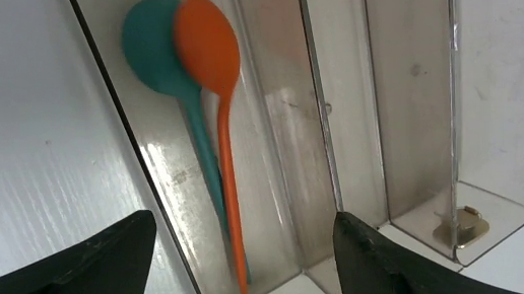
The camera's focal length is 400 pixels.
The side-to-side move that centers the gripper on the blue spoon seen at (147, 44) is 0.043 m to the left.
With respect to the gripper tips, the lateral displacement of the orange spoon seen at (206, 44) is 0.017 m to the left.
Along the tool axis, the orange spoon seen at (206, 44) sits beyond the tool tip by 0.078 m.
